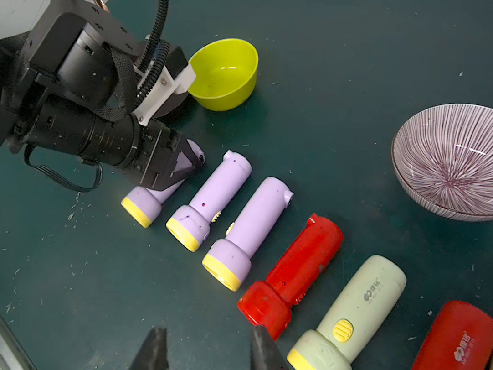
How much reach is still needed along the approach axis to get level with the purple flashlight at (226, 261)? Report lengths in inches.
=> 7.0 in
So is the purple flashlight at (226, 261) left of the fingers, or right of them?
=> right
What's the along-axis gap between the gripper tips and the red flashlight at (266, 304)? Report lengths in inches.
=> 5.5 in
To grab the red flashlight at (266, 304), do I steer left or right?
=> right
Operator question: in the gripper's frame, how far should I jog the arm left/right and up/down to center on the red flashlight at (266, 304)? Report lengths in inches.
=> 2.2 in to the right / 5.6 in down
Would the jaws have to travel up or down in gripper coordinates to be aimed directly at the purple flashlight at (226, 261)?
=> down
